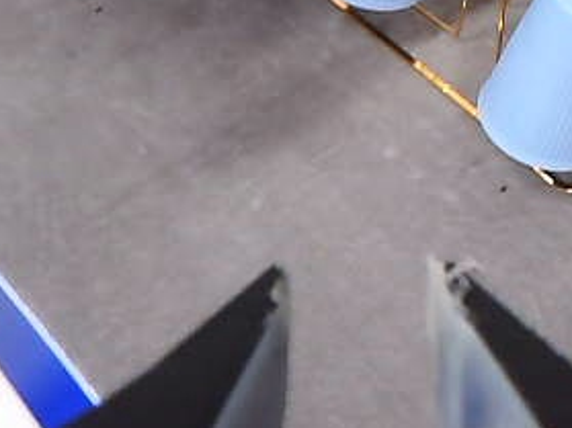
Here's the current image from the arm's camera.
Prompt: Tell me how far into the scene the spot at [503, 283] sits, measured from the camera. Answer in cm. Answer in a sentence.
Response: The depth of the spot at [503, 283] is 52.8 cm.

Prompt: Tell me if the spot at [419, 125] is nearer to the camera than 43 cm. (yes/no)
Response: no

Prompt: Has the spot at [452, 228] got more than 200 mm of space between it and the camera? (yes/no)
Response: yes

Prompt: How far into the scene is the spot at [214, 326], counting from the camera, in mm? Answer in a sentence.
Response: The range from the camera to the spot at [214, 326] is 111 mm.

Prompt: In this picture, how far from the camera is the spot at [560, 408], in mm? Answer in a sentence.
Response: The depth of the spot at [560, 408] is 91 mm.

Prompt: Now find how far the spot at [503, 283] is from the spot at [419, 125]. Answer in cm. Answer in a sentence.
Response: From the spot at [419, 125] to the spot at [503, 283] it is 11.7 cm.

